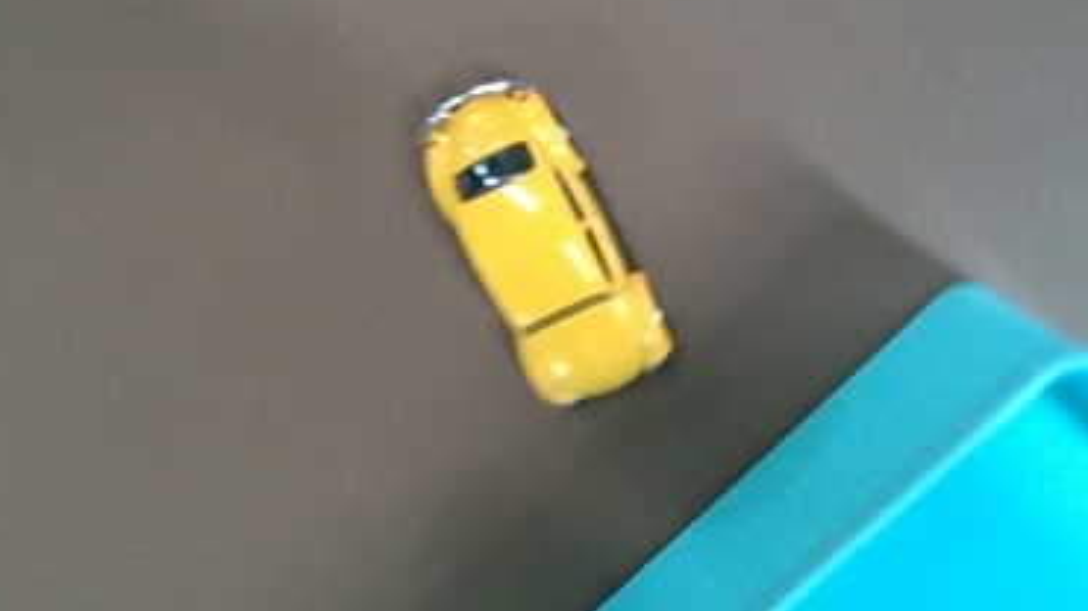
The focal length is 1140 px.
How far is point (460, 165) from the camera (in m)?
0.347
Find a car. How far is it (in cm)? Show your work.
Position in the image: (510, 186)
Edge pixels: (464, 93), (620, 389)
Size in the image = sqrt((620 - 464)^2 + (389 - 93)^2) = 335 px
Physical size ≈ 10.7 cm
Distance from the camera = focal length * physical size / size in the image = 1140 * 10.7 / 335 = 36.4 cm
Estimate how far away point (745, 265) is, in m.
0.382
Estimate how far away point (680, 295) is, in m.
0.387
